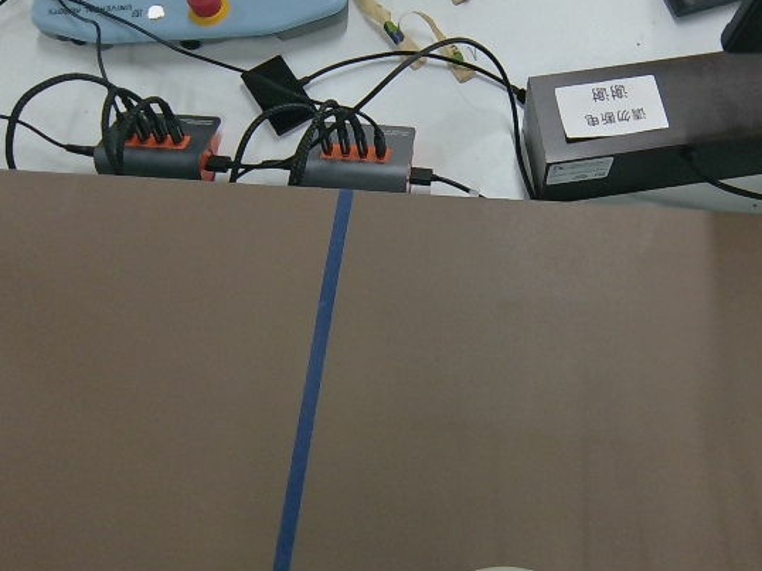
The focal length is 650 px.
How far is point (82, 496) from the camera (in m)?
0.391
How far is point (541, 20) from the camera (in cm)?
62.0
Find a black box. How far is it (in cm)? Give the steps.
Pixel: (751, 114)
Edges: (671, 60), (688, 184)
Size in pixels = √((688 - 671)² + (184 - 60)²) = 125 px
Physical size ≈ 9.9 cm
Distance from the camera = focal length × physical size / size in pixels = 650 × 9.9 / 125 = 51.5 cm
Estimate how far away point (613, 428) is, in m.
0.395
